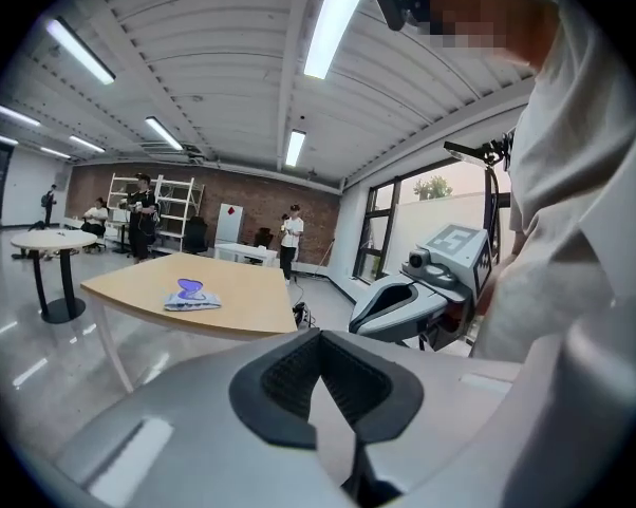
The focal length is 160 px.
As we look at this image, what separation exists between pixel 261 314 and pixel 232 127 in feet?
12.441

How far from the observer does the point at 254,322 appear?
615 mm

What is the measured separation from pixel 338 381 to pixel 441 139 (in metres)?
2.901

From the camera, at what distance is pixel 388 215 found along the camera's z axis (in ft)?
10.994

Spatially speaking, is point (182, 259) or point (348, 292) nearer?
point (182, 259)

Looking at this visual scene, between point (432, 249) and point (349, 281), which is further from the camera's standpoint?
point (349, 281)

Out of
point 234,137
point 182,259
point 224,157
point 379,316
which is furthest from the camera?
point 224,157

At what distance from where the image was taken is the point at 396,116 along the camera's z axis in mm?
1740

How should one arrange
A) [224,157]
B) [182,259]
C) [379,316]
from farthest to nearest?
[224,157], [182,259], [379,316]

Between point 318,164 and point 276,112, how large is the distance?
1.962 meters

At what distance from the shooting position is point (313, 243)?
5208mm

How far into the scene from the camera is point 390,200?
3404 millimetres

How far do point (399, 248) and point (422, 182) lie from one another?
4.404 ft

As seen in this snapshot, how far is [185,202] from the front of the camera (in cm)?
337.5

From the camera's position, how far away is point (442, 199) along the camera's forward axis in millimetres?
2044

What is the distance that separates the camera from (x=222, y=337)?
0.540 meters

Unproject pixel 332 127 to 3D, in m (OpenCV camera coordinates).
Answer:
(0.244, -2.228, 2.341)

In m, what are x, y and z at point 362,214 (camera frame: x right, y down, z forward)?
(1.215, -1.063, 4.141)

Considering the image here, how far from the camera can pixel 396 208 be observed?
3064 millimetres

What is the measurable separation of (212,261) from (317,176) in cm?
448.2

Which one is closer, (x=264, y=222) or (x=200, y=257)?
(x=200, y=257)

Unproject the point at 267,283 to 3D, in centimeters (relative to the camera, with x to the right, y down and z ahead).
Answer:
(-36.4, 21.5, 111.2)

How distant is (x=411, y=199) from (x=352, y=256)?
2.049 m
